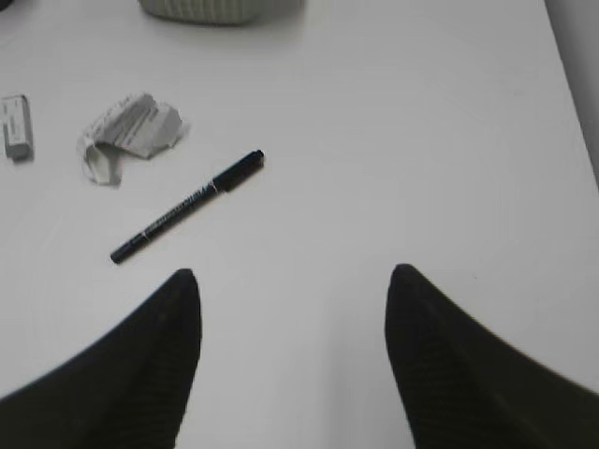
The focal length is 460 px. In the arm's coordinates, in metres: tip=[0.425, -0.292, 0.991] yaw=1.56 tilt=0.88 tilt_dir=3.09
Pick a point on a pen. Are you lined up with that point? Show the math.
Pen: at (188, 207)
Where the gripper would land if lowered vertically: (278, 380)
Gap right in the image ≈ -0.069 m
Gap up in the image ≈ 0.122 m
Image right, in the arm's axes = (cos(yaw), sin(yaw)) = (cos(1.56), sin(1.56)) = (0.011, 1.000)
Image up, in the arm's axes = (-sin(yaw), cos(yaw)) = (-1.000, 0.011)
Move = gap right × image right + gap up × image up = -0.069 × (0.011, 1.000) + 0.122 × (-1.000, 0.011) = (-0.123, -0.068) m
New position = tip + move = (0.425, -0.292) + (-0.123, -0.068) = (0.302, -0.360) m
Length of the move = √((-0.123)² + (-0.068)²) = 0.141 m
Lined up (within 0.02 m)? 0.141 ≥ 0.02, so no
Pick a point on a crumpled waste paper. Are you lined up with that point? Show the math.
Crumpled waste paper: at (126, 129)
Where the gripper would land if lowered vertically: (278, 380)
Gap right in the image ≈ -0.117 m
Gap up in the image ≈ 0.178 m
Image right, in the arm's axes = (cos(yaw), sin(yaw)) = (cos(1.56), sin(1.56)) = (0.011, 1.000)
Image up, in the arm's axes = (-sin(yaw), cos(yaw)) = (-1.000, 0.011)
Move = gap right × image right + gap up × image up = -0.117 × (0.011, 1.000) + 0.178 × (-1.000, 0.011) = (-0.179, -0.115) m
New position = tip + move = (0.425, -0.292) + (-0.179, -0.115) = (0.246, -0.407) m
Length of the move = √((-0.179)² + (-0.115)²) = 0.213 m
Lined up (within 0.02 m)? 0.213 ≥ 0.02, so no
